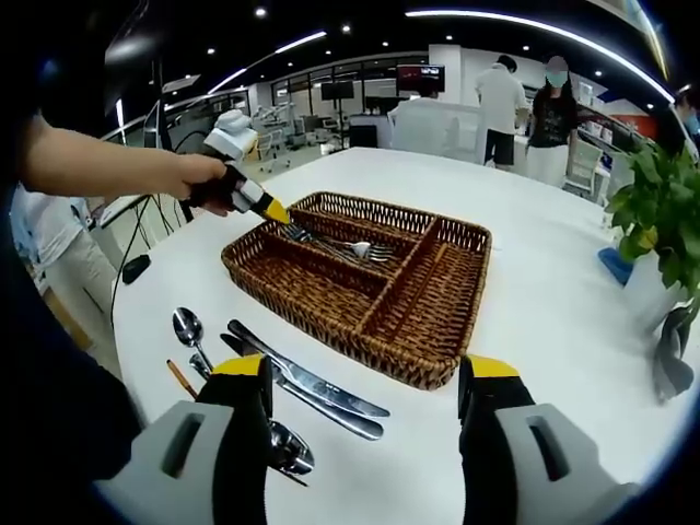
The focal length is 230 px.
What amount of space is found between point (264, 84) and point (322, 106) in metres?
2.082

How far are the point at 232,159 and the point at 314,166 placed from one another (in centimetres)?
60.1

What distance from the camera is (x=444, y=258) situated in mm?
343

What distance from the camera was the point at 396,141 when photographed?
3.408 ft

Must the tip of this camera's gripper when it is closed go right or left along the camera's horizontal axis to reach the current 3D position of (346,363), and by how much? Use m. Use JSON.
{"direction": "left", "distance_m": 0.029}

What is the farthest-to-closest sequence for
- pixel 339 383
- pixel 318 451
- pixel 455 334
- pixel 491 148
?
pixel 491 148
pixel 455 334
pixel 339 383
pixel 318 451

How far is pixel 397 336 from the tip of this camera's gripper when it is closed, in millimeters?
122

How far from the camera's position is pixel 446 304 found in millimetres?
274

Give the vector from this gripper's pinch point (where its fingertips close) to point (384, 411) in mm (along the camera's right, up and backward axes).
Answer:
(9, -91, -51)

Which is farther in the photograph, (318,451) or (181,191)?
(181,191)

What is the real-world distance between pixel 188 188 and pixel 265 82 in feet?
23.204

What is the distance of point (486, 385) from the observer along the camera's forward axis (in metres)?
0.076

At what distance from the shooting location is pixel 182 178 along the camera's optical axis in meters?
0.228

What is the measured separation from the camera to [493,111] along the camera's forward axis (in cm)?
162.8

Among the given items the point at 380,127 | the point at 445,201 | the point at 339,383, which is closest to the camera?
the point at 339,383

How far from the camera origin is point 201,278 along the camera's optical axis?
13.38 inches

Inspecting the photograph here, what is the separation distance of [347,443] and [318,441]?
1.02 inches

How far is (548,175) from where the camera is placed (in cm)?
175.5

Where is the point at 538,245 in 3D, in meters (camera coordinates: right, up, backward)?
(0.356, 0.019, -0.370)

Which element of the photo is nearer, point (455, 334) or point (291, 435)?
point (291, 435)

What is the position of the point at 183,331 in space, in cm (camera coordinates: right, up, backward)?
(-24.4, -10.5, -23.1)

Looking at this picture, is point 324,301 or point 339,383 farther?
point 324,301

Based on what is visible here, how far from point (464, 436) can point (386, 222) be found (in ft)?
1.232

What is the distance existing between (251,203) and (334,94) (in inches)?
157.40

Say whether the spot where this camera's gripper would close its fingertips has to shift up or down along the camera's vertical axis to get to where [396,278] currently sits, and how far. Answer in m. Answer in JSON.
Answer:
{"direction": "up", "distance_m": 0.029}

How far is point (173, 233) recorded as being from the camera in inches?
19.52

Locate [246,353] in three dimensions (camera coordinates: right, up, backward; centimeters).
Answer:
(-13.7, -11.7, -23.0)
